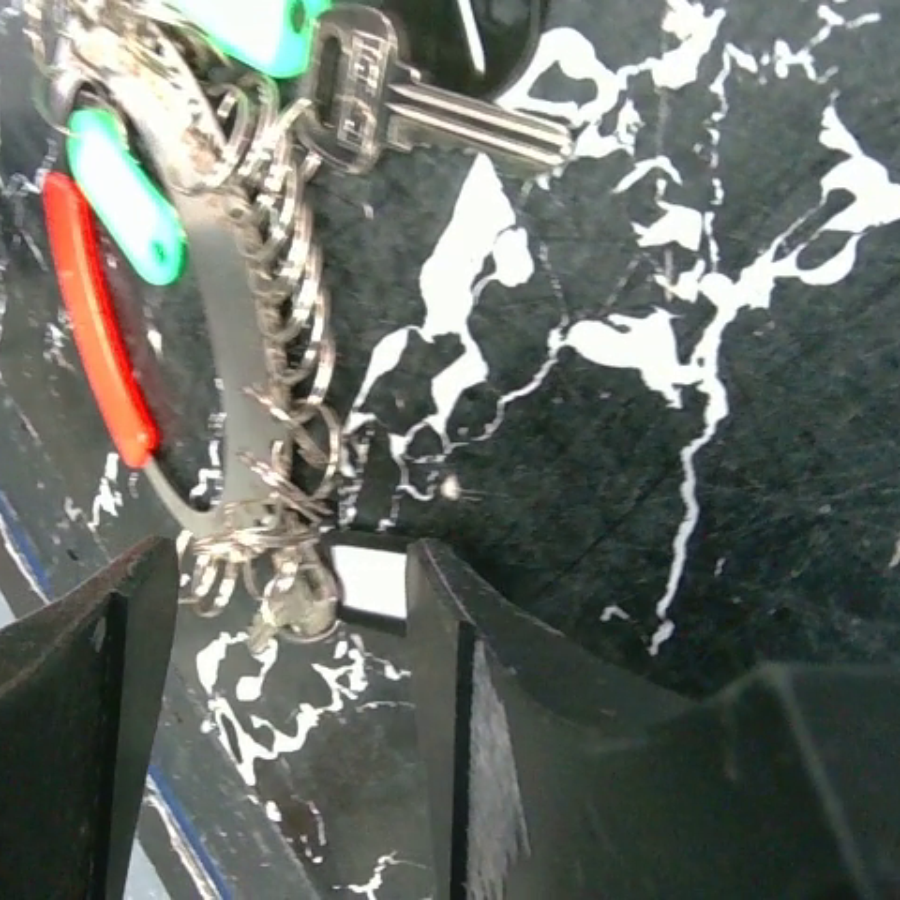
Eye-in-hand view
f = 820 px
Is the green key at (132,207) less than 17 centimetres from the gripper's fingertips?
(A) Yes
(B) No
A
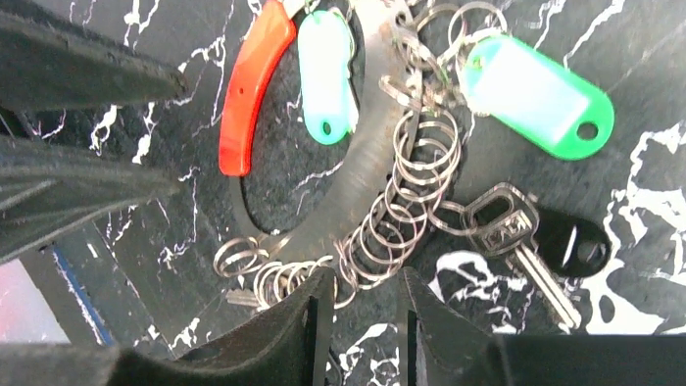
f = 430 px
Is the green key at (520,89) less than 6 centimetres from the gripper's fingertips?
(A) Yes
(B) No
B
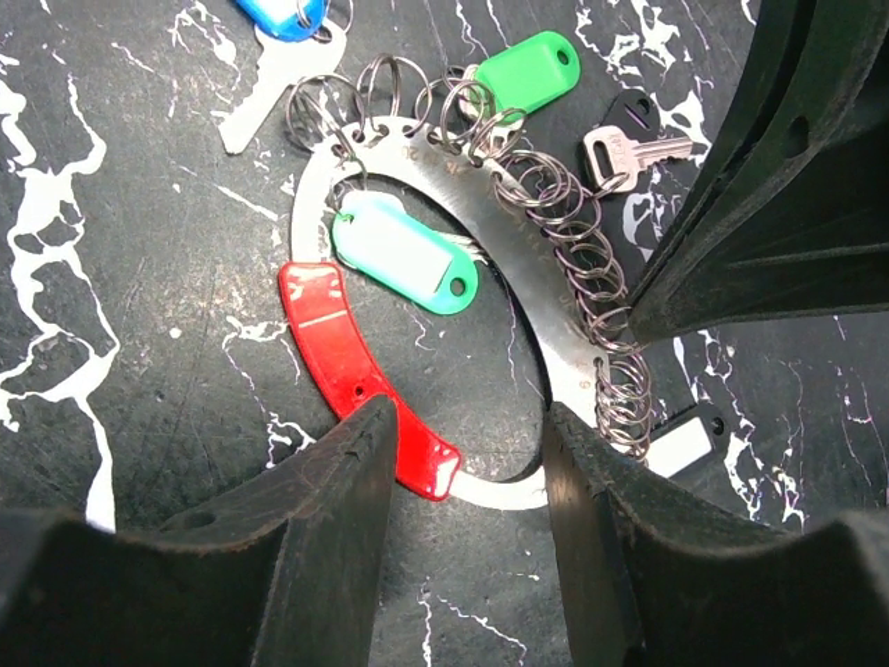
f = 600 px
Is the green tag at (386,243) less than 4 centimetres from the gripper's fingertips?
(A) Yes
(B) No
B
